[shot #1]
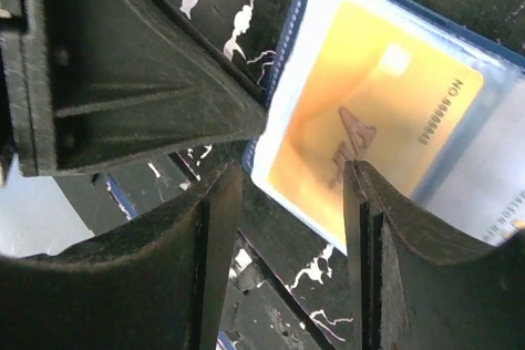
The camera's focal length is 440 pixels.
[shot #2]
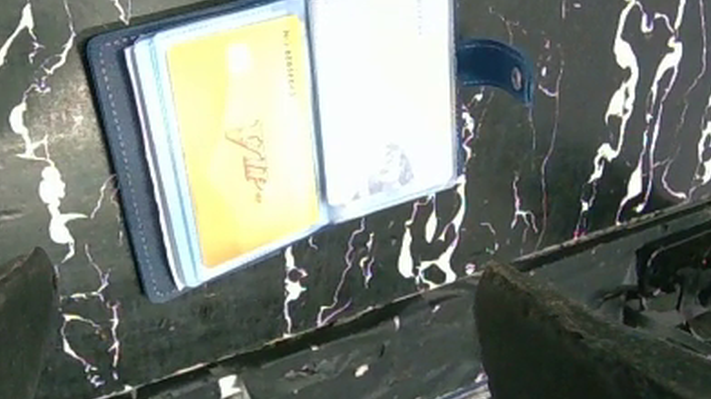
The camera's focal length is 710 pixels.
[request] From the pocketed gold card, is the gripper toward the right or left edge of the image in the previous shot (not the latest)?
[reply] left
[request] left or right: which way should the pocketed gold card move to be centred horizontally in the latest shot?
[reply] right
